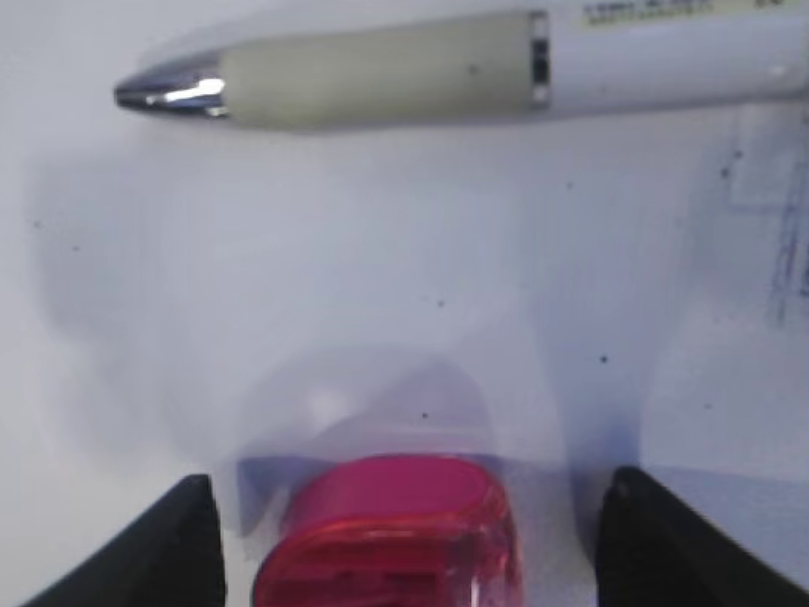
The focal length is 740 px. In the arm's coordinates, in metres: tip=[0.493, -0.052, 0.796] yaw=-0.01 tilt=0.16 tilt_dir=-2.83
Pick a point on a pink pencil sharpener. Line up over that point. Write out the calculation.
Pink pencil sharpener: pixel (390, 587)
Spot straight below the gripper: (406, 492)
Error right in the picture ≈ -0.001 m
Error up in the picture ≈ -0.005 m
Picture right, in the arm's axes = (cos(yaw), sin(yaw)) = (cos(-0.01), sin(-0.01)) = (1.000, -0.010)
Picture up, in the arm's axes = (-sin(yaw), cos(yaw)) = (0.010, 1.000)
Move = error right × picture right + error up × picture up = -0.001 × (1.000, -0.010) + (-0.005) × (0.010, 1.000) = (-0.001, -0.005) m
Target = tip + move = (0.493, -0.052) + (-0.001, -0.005) = (0.492, -0.057) m
Distance to move = √((-0.001)² + (-0.005)²) = 0.005 m
Lined up before the move (within 0.02 m)? 0.005 < 0.02, so yes
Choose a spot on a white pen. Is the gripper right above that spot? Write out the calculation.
White pen: pixel (502, 69)
Spot straight below the gripper: (406, 492)
Error right in the picture ≈ 0.011 m
Error up in the picture ≈ 0.066 m
Picture right, in the arm's axes = (cos(yaw), sin(yaw)) = (cos(-0.01), sin(-0.01)) = (1.000, -0.010)
Picture up, in the arm's axes = (-sin(yaw), cos(yaw)) = (0.010, 1.000)
Move = error right × picture right + error up × picture up = 0.011 × (1.000, -0.010) + 0.066 × (0.010, 1.000) = (0.012, 0.066) m
Target = tip + move = (0.493, -0.052) + (0.012, 0.066) = (0.505, 0.014) m
Distance to move = √(0.012² + 0.066²) = 0.067 m
Lined up (within 0.02 m)? 0.067 ≥ 0.02, so no
